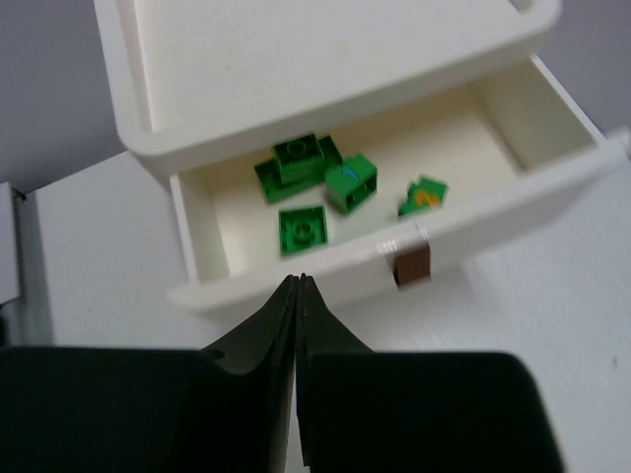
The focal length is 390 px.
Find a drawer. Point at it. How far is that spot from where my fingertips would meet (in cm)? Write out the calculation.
Where the fingertips would meet: pixel (299, 285), depth ≈ 14.9 cm
Drawer: pixel (505, 137), depth ≈ 28.4 cm
Ahead = object depth - fingertip depth = 28.4 - 14.9 = 13.5 cm
Right of the fingertips ≈ 14.7 cm
Down from the fingertips ≈ -9.4 cm
Distance = √(ahead² + right² + down²) = √(13.5² + 14.7² + (-9.4)²) = 22.1 cm
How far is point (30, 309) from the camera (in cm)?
47.1
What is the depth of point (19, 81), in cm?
44.9
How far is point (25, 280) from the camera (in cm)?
49.0
